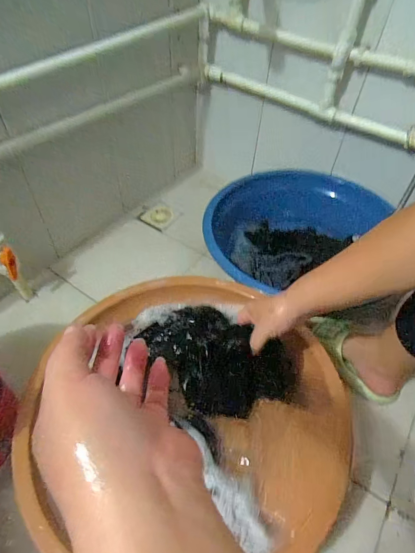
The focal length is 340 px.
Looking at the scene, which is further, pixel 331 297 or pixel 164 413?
pixel 331 297

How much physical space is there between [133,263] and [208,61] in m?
0.61

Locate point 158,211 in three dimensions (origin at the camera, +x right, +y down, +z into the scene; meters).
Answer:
(-0.159, -0.213, 1.096)

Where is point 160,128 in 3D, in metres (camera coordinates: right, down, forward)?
(-0.146, -0.458, 1.038)

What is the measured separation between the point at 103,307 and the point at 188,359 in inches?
7.59

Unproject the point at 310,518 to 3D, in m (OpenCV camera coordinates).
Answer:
(0.134, 0.314, 0.435)

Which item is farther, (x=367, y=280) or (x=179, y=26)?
(x=179, y=26)

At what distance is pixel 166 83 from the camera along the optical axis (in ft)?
3.00

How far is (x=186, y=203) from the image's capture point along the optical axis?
125.7 centimetres

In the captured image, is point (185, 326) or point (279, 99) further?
point (279, 99)

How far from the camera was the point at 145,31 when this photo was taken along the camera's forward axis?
0.80m

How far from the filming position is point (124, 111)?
97.2 centimetres

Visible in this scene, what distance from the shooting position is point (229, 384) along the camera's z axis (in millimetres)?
577

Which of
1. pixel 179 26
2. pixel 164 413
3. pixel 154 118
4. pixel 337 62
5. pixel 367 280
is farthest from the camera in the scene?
pixel 154 118

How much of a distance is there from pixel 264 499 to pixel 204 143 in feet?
3.20

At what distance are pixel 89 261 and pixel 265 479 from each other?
27.36 inches

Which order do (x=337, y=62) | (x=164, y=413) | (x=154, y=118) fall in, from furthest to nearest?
1. (x=154, y=118)
2. (x=337, y=62)
3. (x=164, y=413)

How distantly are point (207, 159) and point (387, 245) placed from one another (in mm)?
875

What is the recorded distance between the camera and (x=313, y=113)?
33.25 inches

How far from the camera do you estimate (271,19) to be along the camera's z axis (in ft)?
2.80

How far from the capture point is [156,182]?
1189mm

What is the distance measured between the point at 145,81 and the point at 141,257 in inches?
18.85

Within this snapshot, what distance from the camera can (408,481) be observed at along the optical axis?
586mm
